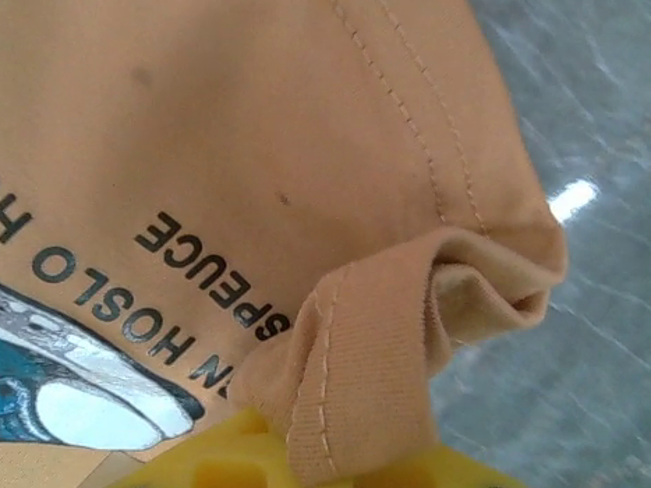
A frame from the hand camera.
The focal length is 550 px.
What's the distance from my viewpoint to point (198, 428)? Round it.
Its depth is about 0.11 m.
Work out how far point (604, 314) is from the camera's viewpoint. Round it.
Its depth is about 0.11 m.
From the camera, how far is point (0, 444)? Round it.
I'd say 0.12 m.
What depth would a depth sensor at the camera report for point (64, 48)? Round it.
Maybe 0.09 m.
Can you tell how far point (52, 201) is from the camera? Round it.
Estimated at 0.09 m.
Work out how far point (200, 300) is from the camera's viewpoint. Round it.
I'd say 0.10 m.
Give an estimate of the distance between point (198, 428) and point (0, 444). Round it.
0.04 m or so.
